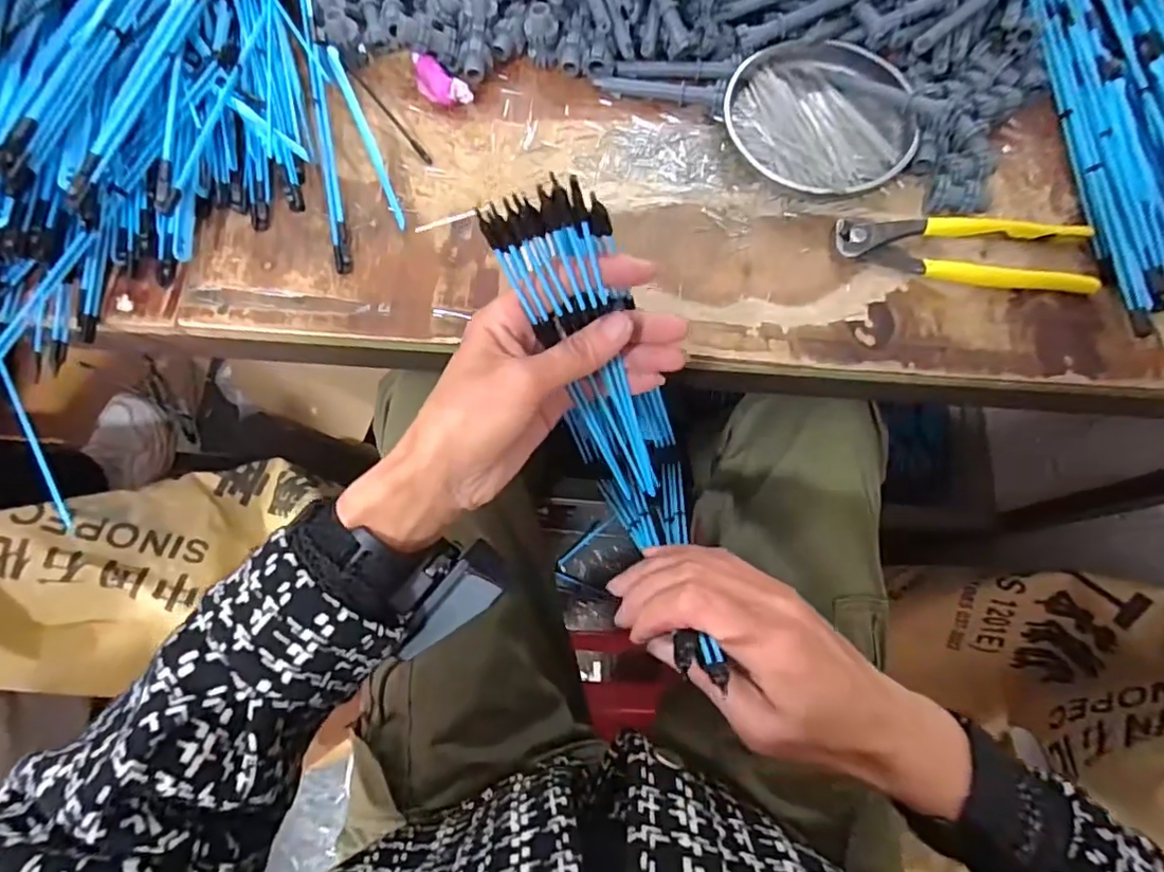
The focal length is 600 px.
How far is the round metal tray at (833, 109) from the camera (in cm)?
41.8
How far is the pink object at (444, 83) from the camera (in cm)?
42.9
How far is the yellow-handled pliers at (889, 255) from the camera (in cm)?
39.0
